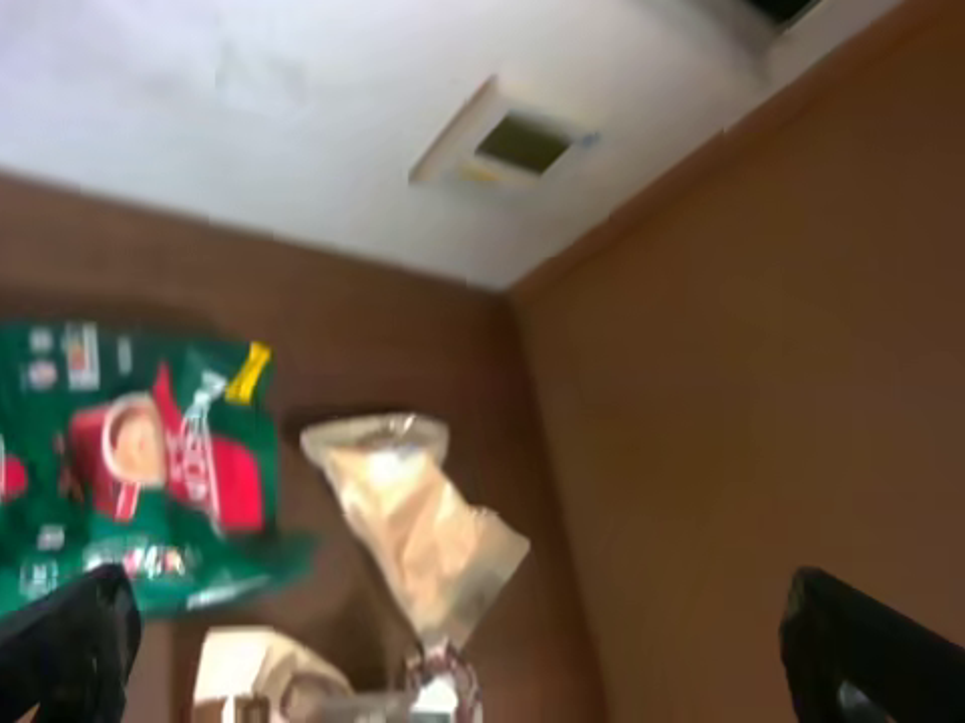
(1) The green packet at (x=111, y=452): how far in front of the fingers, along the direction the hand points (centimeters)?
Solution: 25.4cm.
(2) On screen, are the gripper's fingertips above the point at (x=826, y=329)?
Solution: No.
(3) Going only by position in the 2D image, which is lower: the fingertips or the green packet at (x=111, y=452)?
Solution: The fingertips.
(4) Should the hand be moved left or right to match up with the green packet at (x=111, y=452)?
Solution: Left.
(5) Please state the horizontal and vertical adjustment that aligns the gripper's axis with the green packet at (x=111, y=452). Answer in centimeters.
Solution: 20.9cm left, then 13.9cm down.
